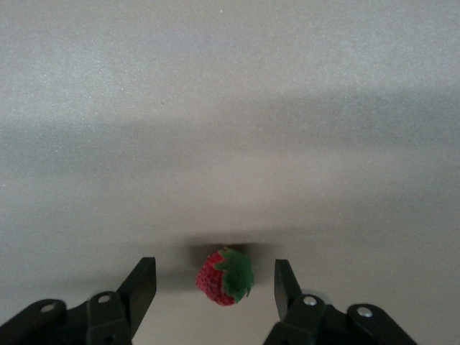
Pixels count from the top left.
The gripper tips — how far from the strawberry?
Approx. 15 mm.
